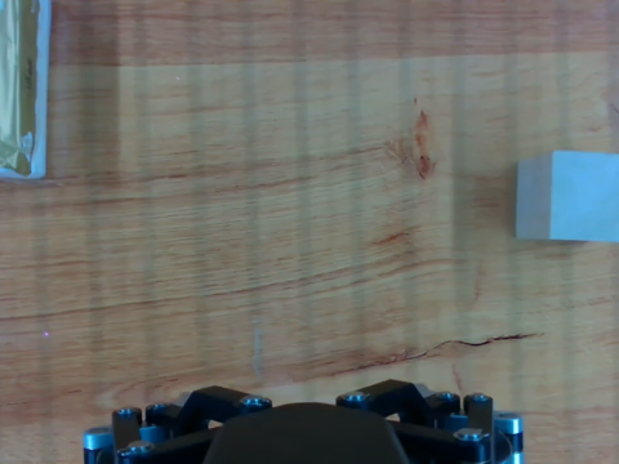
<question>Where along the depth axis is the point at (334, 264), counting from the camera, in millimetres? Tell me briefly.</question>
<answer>448 mm from the camera.</answer>
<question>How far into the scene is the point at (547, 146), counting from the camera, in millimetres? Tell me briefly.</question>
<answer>Looks like 451 mm.</answer>
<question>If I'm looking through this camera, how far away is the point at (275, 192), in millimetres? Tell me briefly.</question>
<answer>Around 446 mm.</answer>
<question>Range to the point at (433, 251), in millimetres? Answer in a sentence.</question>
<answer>It's about 450 mm away.</answer>
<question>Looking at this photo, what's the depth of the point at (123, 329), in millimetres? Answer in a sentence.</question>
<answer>The camera is 443 mm from the point at (123, 329).</answer>
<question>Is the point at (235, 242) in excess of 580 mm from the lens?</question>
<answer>nope</answer>
